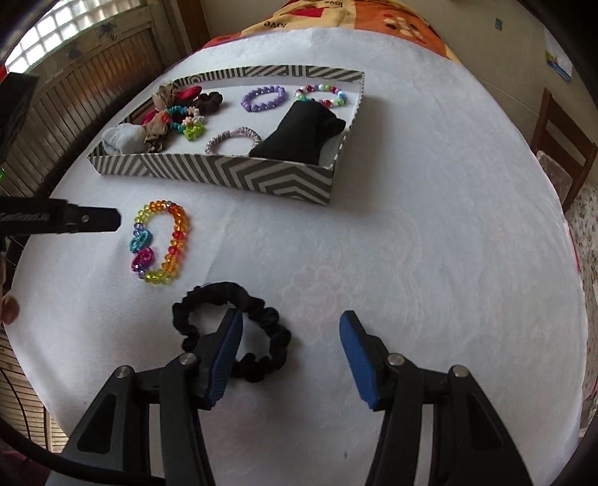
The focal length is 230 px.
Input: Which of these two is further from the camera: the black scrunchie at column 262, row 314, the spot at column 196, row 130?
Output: The spot at column 196, row 130.
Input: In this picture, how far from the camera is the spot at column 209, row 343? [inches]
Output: 3.4 in.
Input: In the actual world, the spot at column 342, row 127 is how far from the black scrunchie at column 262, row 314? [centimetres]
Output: 18.5 cm.
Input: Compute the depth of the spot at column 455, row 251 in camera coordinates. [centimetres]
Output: 13.9 cm.
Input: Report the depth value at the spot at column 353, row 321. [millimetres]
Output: 106 mm.
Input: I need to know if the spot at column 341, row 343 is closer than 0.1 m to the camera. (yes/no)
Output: No.
